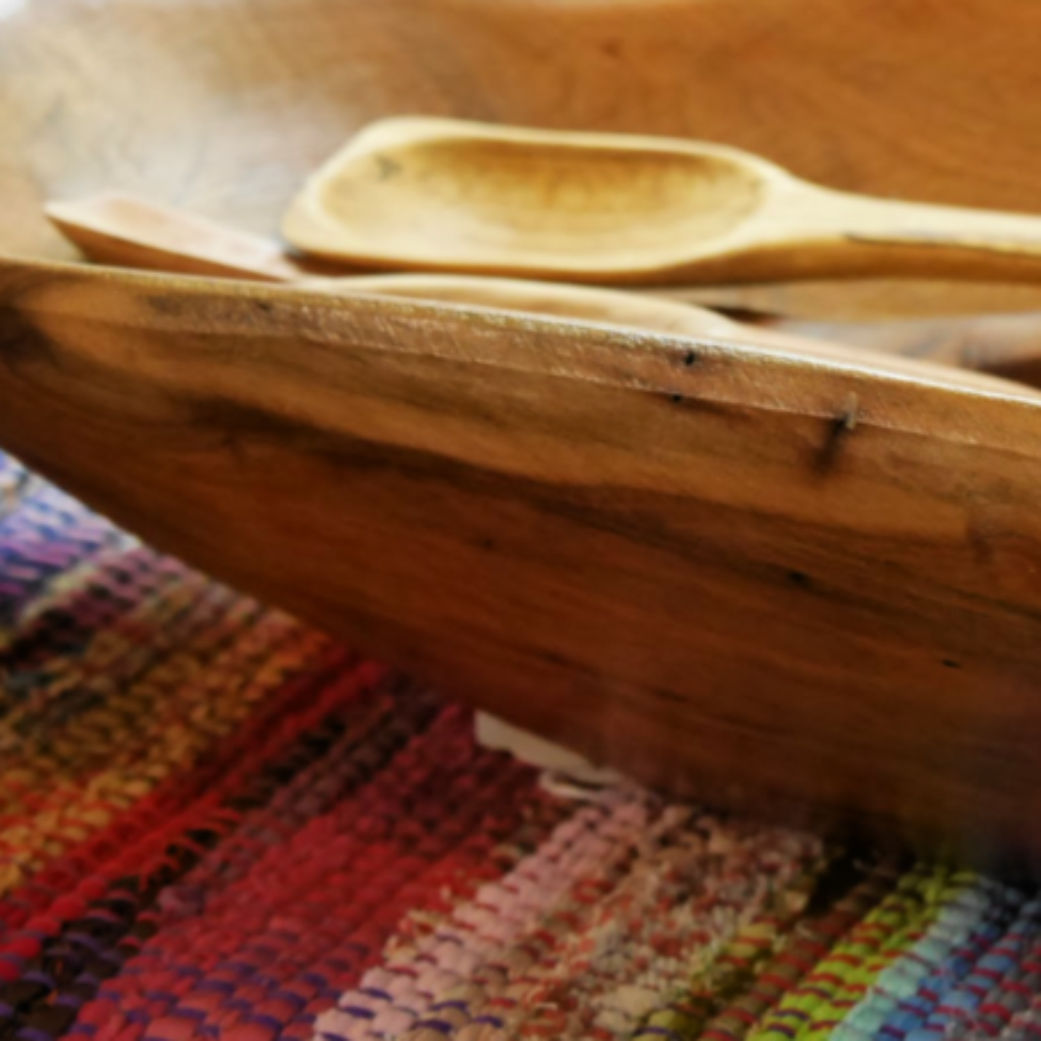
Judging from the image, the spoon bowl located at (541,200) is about nine centimetres long.
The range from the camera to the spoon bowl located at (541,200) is forty-one centimetres.
